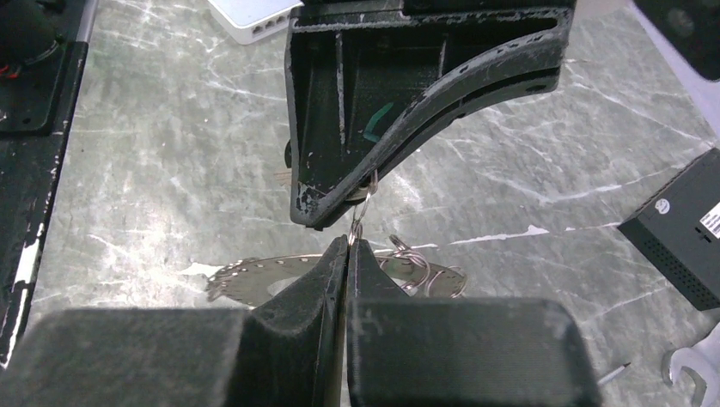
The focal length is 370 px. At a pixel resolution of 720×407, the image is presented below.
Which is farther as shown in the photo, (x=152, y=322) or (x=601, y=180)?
(x=601, y=180)

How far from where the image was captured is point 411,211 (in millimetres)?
345

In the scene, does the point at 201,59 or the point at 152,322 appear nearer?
the point at 152,322

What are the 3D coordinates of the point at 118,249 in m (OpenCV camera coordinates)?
(-0.193, 0.037, 0.299)

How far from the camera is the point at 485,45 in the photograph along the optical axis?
128 millimetres

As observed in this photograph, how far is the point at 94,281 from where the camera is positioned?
0.286 metres

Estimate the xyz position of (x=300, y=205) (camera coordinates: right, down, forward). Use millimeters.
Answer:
(-26, 1, 162)

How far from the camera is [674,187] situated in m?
0.365

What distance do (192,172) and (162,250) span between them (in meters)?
0.075

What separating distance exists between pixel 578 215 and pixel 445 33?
31.3 centimetres

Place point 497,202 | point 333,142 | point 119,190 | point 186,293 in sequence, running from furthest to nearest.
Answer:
point 497,202 > point 119,190 > point 186,293 > point 333,142

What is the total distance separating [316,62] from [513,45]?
0.077 meters

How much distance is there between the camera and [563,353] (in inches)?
1.21

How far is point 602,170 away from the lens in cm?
39.5

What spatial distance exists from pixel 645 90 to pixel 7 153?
686mm

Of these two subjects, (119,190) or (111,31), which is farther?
(111,31)

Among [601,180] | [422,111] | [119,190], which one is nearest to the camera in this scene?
[422,111]

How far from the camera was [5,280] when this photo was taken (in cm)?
27.8

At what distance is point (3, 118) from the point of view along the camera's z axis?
32.4 centimetres

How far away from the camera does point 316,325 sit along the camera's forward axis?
0.064 m

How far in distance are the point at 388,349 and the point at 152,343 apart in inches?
0.79

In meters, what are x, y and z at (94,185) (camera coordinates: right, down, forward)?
(-0.228, -0.016, 0.320)
